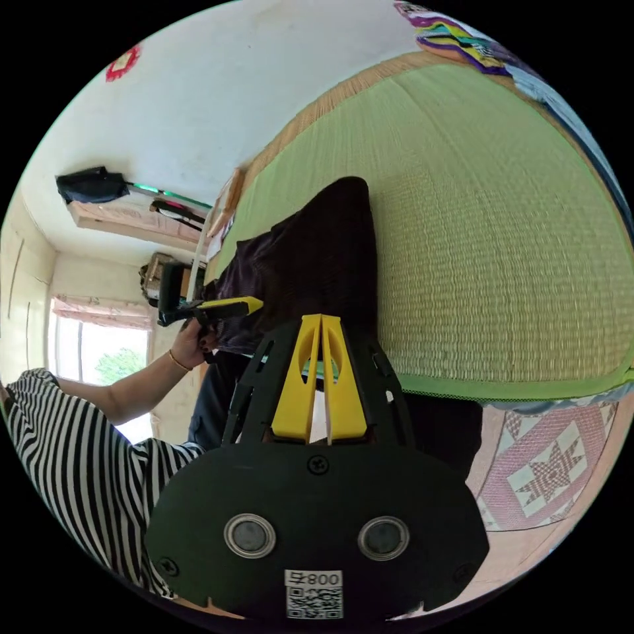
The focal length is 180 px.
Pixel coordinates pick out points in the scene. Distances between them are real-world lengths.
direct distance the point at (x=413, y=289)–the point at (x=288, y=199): 50.3 centimeters
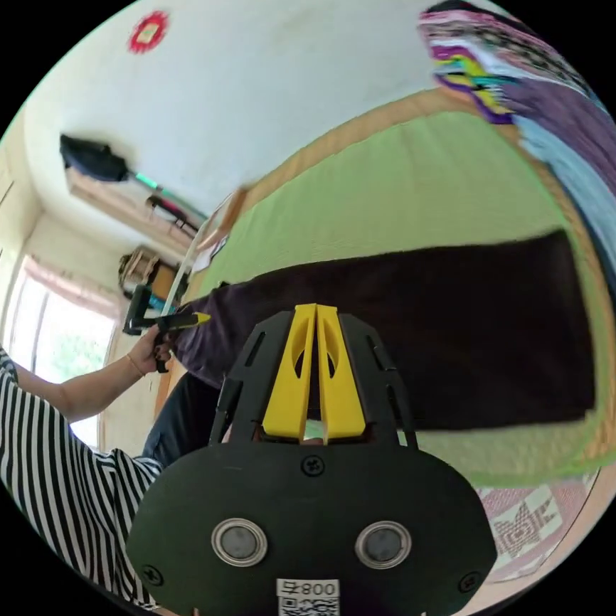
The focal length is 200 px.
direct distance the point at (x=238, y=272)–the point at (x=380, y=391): 80.3 centimeters
